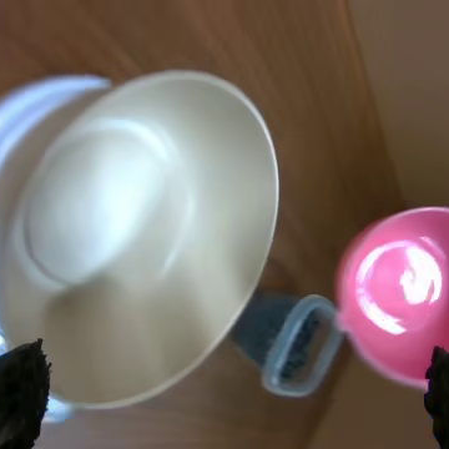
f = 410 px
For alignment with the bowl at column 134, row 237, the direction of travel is left.
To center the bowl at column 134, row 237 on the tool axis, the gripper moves 71 millimeters left and 49 millimeters down.
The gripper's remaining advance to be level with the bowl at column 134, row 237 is 159 millimeters.
